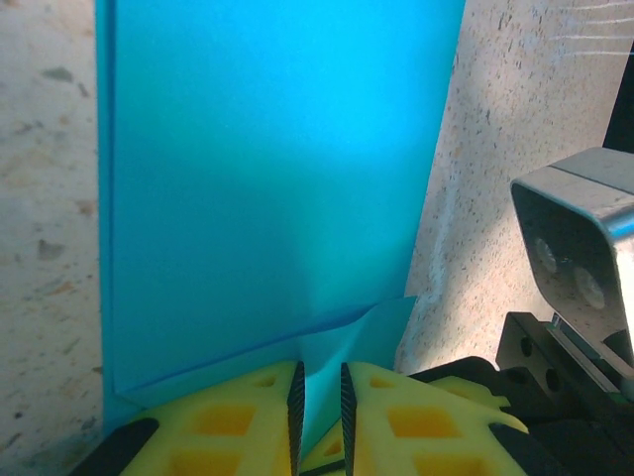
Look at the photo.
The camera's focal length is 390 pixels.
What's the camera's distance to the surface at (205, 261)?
Estimated at 68 mm.
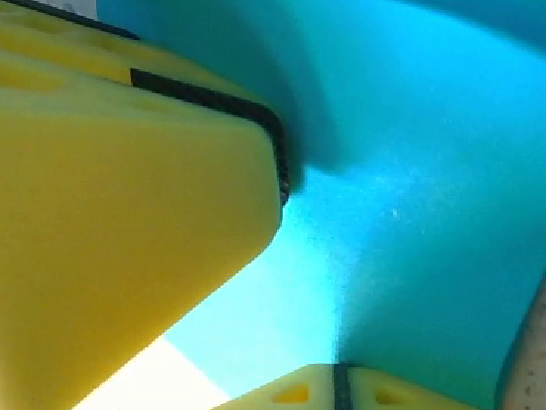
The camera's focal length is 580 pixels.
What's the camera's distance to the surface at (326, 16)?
Estimated at 71 mm.
